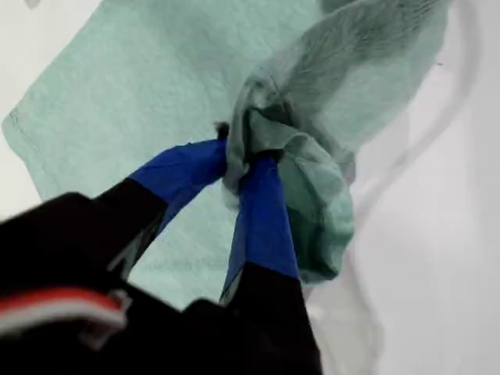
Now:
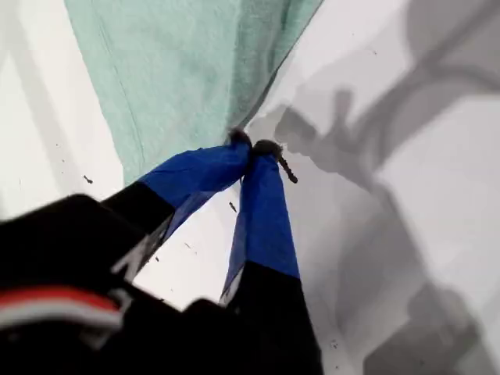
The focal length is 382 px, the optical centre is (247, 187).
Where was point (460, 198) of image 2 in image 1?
out of view
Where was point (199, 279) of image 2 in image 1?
out of view
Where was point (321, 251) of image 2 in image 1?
out of view
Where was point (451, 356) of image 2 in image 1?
out of view
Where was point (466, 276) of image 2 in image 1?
out of view
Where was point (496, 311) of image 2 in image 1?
out of view
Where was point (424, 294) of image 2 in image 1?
out of view
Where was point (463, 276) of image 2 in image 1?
out of view
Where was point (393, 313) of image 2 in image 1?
out of view
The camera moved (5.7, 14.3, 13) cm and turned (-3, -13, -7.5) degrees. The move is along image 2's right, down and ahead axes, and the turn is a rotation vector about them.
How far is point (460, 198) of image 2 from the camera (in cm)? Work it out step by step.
In image 1: out of view, so can't triangulate
Estimated depth ≈ 13.3 cm
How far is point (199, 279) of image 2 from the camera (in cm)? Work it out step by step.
In image 1: out of view, so can't triangulate
Estimated depth ≈ 22.2 cm
